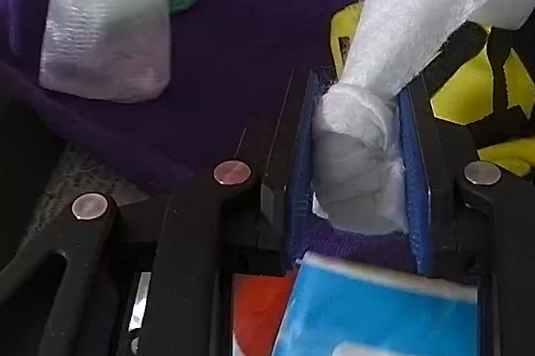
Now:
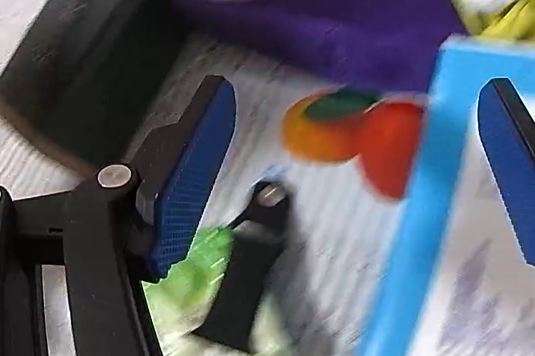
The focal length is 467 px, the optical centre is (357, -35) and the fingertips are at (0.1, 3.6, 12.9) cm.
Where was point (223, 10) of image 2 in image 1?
[91, 121]
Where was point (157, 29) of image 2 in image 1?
[32, 136]
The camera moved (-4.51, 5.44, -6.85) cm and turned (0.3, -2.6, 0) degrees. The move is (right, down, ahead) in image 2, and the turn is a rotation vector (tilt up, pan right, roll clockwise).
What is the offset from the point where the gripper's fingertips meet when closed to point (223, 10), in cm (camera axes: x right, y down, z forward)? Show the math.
Same point in image 1: (91, 121)
Lens distortion: too large to triangulate
Depth by eye: about 24.9 cm
Right of the camera: about -7.4 cm
Down from the camera: about 2.5 cm
From the fingertips = (right, down, depth) - fingertips = (-7.4, 2.5, 24.9) - (0.1, 3.6, 12.9) = (-7.5, -1.1, 12.0) cm
Between the fingers? no
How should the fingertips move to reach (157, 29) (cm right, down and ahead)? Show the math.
Same point in image 1: (32, 136)
Lens distortion: too large to triangulate
Depth by eye: about 25.3 cm
Right of the camera: about -11.7 cm
Down from the camera: about 3.8 cm
From the fingertips = (right, down, depth) - fingertips = (-11.7, 3.8, 25.3) - (0.1, 3.6, 12.9) = (-11.8, 0.2, 12.4) cm
Between the fingers? no
